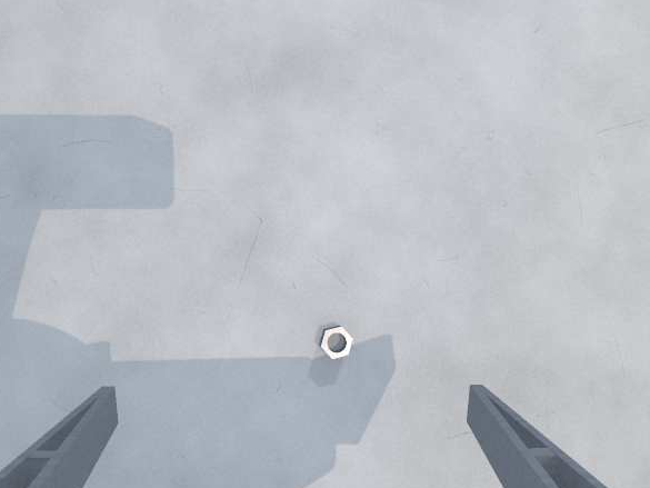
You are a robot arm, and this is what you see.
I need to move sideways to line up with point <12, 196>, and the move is 9.6 centimetres to the left.
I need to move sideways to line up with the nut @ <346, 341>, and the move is 1.8 centimetres to the right.
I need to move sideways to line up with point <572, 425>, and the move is 9.8 centimetres to the right.
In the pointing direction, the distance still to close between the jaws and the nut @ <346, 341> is 3.5 centimetres.
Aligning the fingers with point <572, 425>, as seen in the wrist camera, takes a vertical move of 3.1 centimetres down.
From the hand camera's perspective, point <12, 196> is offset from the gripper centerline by 4.7 centimetres up.
